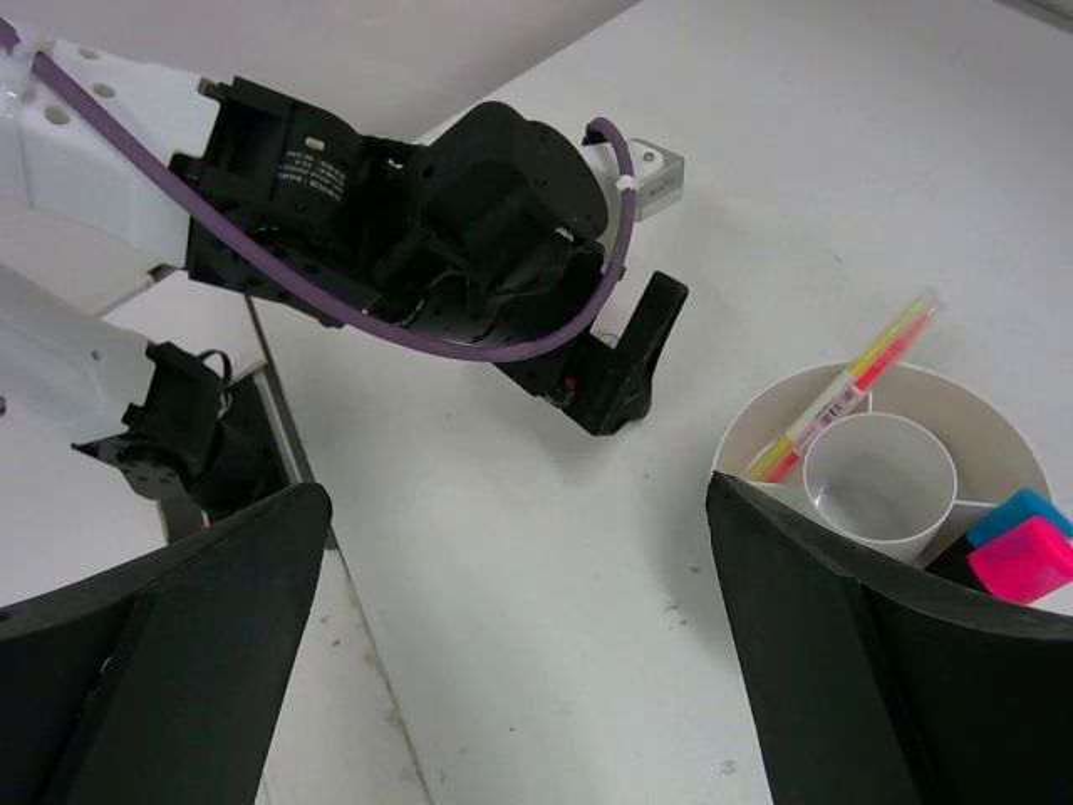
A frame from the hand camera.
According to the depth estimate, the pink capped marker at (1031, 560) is 260 mm from the camera.
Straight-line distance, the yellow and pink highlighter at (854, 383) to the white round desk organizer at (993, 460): 77 mm.
